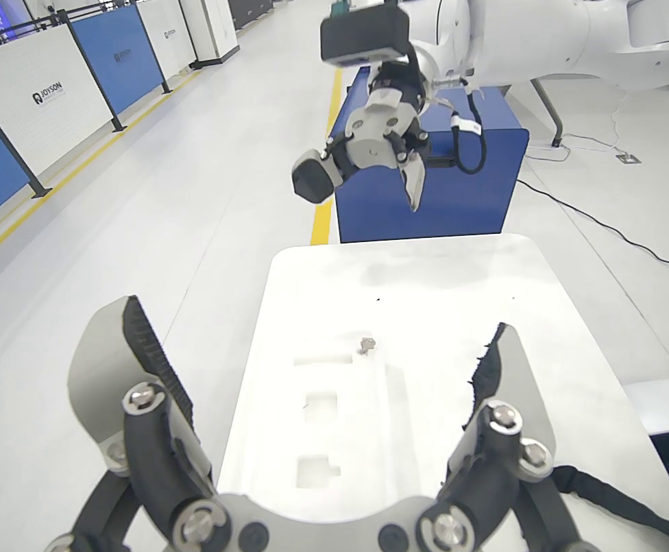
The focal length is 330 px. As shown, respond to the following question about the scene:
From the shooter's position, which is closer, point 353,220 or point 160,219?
point 353,220

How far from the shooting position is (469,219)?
2.621ft

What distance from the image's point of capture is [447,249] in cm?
75.2

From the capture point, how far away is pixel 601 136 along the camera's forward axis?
2.44 metres

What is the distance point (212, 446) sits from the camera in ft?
3.46

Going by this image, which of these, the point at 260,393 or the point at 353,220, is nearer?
the point at 260,393

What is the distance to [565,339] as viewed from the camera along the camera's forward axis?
54.4 centimetres

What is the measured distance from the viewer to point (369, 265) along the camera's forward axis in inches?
29.06

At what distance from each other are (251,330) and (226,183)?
145.6 centimetres

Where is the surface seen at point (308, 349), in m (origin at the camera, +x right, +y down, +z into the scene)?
(-0.045, 0.124, 0.546)

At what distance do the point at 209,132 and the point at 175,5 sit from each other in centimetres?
341.3

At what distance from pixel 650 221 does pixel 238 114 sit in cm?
355.6

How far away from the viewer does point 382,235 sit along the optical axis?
86.6 centimetres

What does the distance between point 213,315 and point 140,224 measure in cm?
113.8

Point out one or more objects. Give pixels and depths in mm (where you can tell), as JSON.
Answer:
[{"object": "white foam tray", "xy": [399, 408], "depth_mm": 483}, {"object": "small silvery metal key", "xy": [367, 344], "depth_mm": 530}, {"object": "black fabric-sleeved chain lock", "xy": [661, 525]}]

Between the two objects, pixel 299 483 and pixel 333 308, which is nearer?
pixel 299 483

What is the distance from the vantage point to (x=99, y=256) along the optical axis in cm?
196.2

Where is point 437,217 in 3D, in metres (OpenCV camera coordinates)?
(0.246, -0.140, 0.804)
